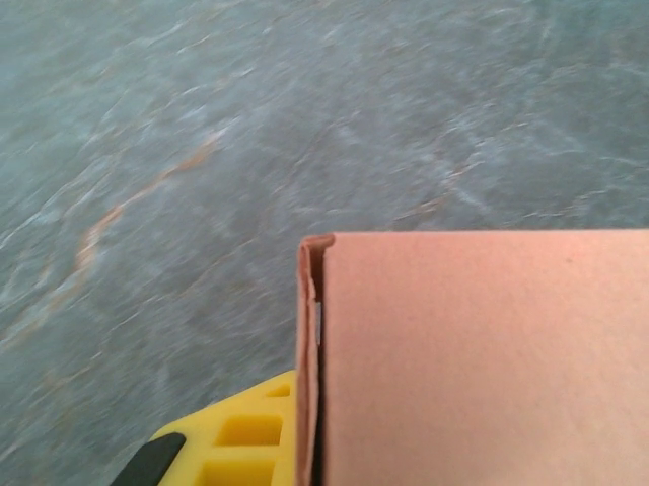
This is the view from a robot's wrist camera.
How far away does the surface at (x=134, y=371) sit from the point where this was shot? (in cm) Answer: 13.5cm from the camera.
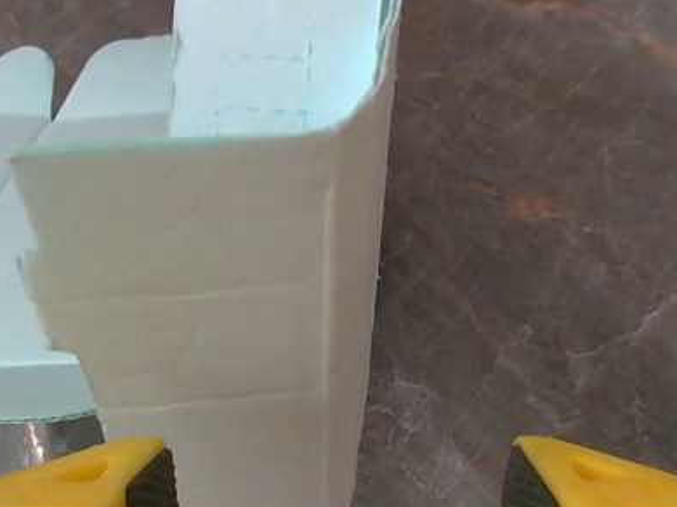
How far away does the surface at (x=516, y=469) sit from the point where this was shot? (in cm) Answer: 9.1cm from the camera.
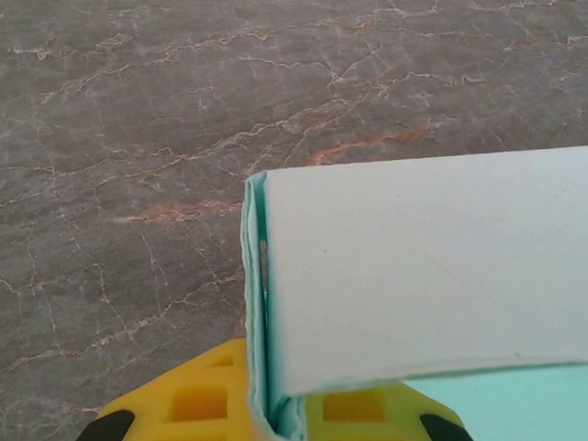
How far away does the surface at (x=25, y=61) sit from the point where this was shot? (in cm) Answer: 22.0cm from the camera.
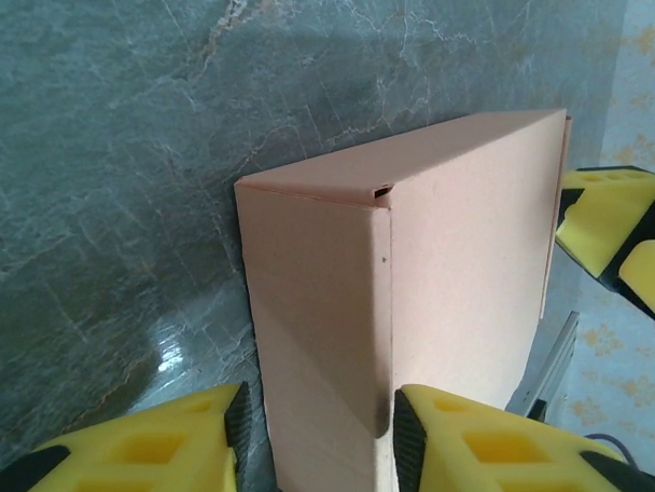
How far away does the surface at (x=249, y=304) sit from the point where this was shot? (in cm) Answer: 11.4cm from the camera.
